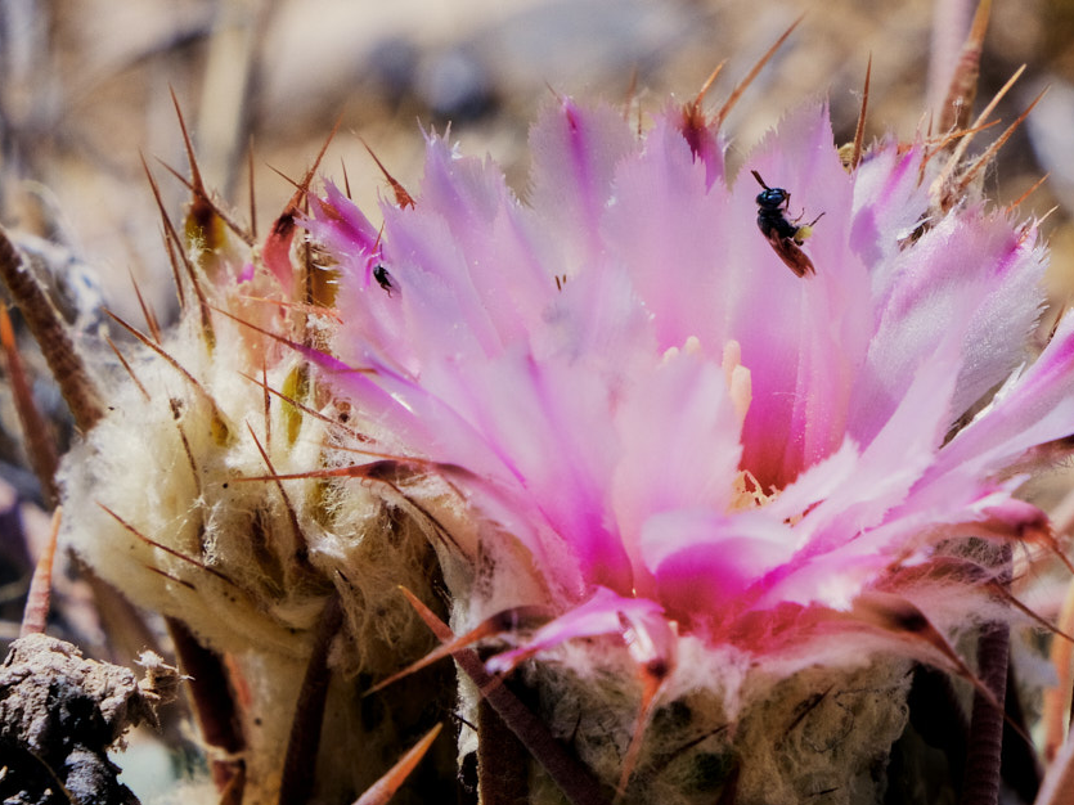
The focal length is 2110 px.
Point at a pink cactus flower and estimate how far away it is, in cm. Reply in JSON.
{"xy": [709, 386], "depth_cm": 15.2}
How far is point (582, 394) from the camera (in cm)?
15.3
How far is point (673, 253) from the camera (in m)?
0.170
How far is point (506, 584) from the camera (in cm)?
16.2
